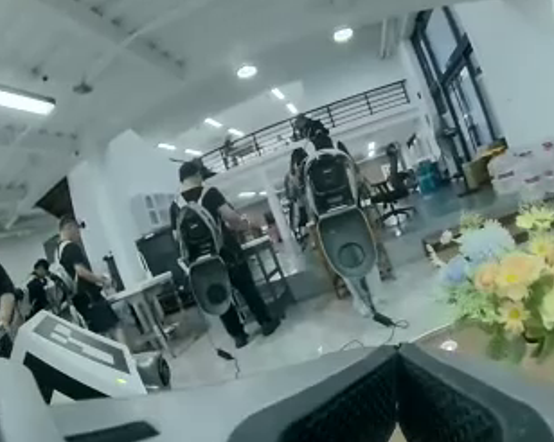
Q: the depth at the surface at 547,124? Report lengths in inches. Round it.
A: Approx. 77 in
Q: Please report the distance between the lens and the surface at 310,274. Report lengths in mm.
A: Approx. 2849 mm
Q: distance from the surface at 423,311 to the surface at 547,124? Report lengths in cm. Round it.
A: Approx. 279 cm
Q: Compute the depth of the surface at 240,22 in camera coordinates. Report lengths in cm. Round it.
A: Approx. 254 cm
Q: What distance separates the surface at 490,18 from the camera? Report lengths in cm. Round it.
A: Approx. 224 cm
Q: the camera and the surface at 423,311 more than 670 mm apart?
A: Yes
